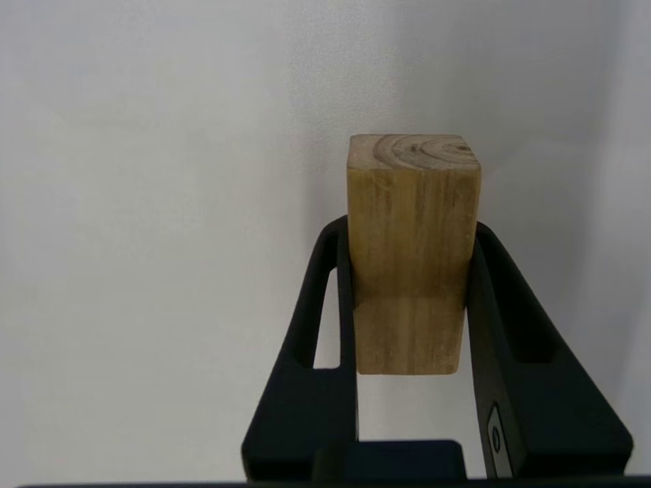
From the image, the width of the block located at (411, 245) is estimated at three centimetres.
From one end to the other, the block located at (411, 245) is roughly seven centimetres.
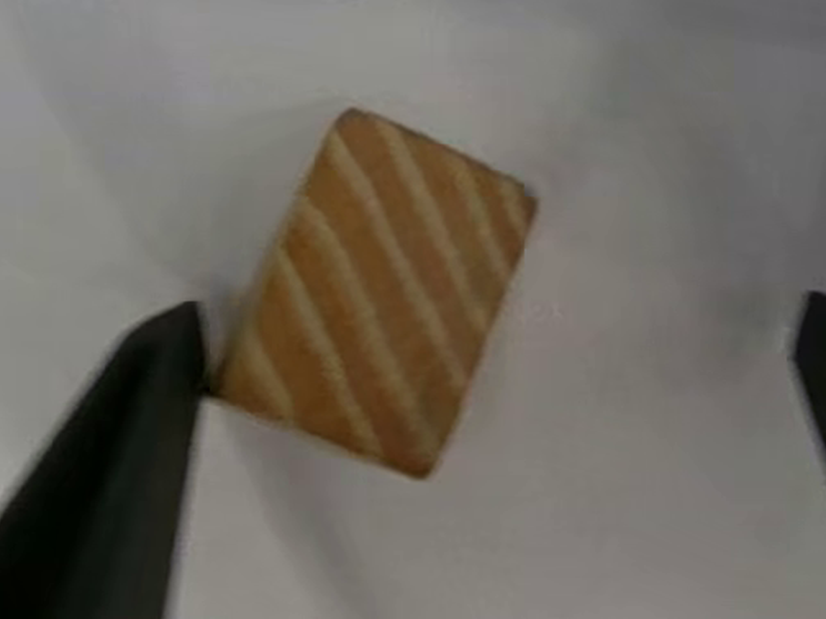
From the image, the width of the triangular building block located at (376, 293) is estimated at three centimetres.
